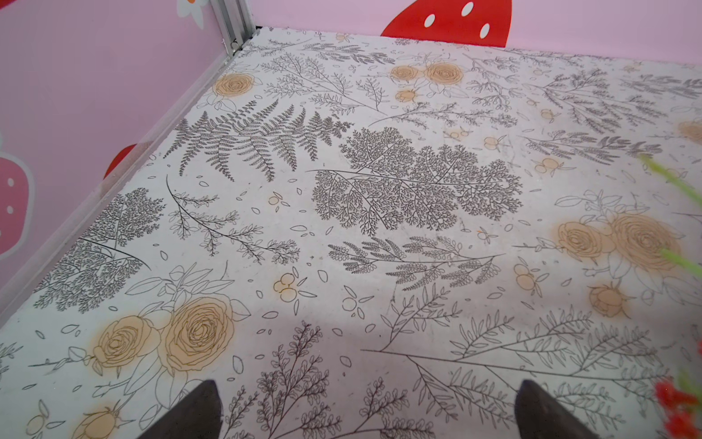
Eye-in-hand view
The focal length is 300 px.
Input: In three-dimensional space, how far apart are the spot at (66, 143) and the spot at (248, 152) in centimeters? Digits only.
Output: 15.3
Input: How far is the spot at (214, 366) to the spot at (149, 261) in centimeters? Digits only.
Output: 8.4
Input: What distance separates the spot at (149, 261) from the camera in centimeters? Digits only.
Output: 19.9
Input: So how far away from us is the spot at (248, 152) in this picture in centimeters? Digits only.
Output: 25.1
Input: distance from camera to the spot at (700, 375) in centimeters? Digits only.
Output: 13.2
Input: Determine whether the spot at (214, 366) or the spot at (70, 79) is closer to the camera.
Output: spot at (214, 366)
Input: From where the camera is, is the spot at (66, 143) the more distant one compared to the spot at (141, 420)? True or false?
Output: true
